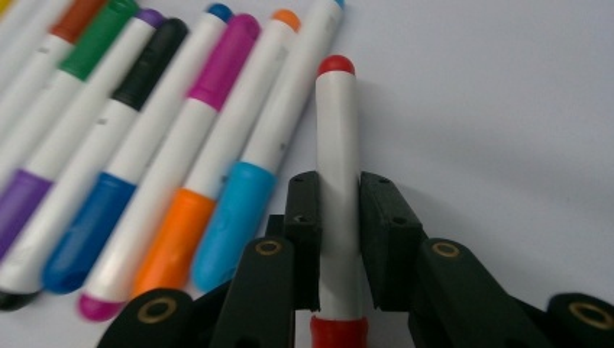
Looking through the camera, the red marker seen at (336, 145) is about 9.9 centimetres away.
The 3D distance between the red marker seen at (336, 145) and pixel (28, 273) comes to 12.7 centimetres.
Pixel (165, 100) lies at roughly 13.4 centimetres from the camera.
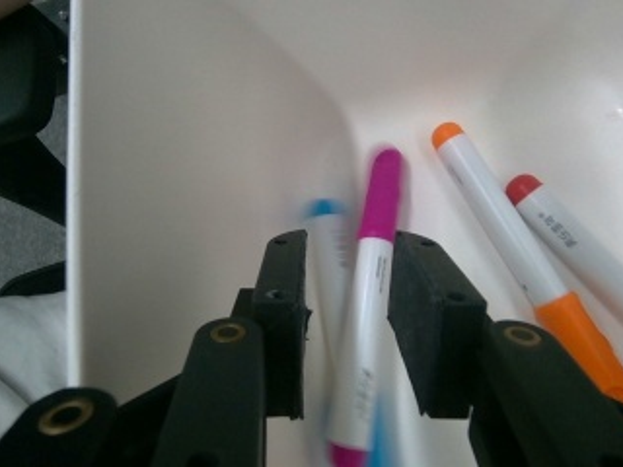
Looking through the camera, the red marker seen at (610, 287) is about 16.5 centimetres away.
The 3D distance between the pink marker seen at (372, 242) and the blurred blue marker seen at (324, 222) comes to 2.3 centimetres.
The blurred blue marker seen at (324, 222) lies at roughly 18.8 centimetres from the camera.
